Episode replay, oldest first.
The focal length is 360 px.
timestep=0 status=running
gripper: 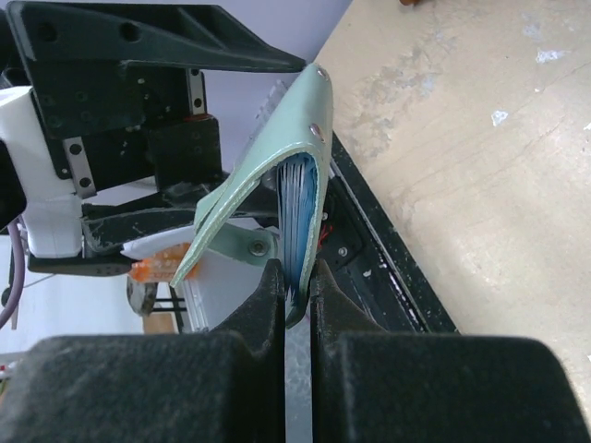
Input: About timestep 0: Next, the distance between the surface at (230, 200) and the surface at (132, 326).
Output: ~297.8 centimeters
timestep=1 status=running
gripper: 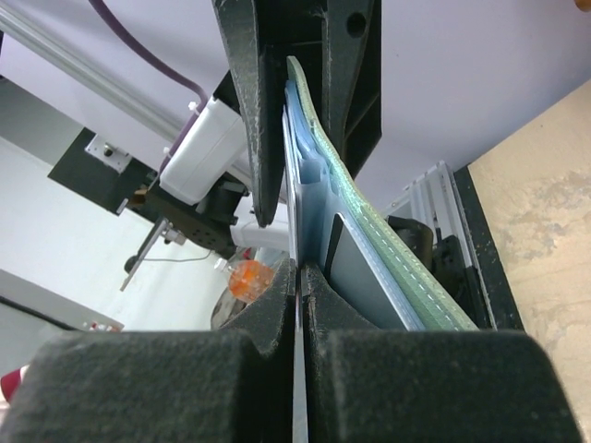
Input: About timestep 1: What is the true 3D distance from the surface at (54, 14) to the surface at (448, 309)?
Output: ~78.2 centimeters
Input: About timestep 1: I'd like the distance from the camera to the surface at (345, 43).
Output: ~14.8 centimeters
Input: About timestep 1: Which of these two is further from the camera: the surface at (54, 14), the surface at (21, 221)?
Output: the surface at (21, 221)
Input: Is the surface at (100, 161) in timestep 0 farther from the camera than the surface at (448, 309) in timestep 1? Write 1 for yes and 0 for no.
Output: 1
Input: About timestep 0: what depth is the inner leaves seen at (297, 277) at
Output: ~12.3 centimeters
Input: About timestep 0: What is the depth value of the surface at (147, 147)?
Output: ~22.3 centimeters
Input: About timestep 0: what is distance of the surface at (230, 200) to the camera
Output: ~12.2 centimeters
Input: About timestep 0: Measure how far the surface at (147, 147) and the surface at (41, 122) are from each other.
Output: ~5.5 centimeters
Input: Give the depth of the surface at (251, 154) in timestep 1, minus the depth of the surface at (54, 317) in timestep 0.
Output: -231.4 centimeters
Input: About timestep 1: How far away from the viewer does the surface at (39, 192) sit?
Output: ~271.6 centimeters
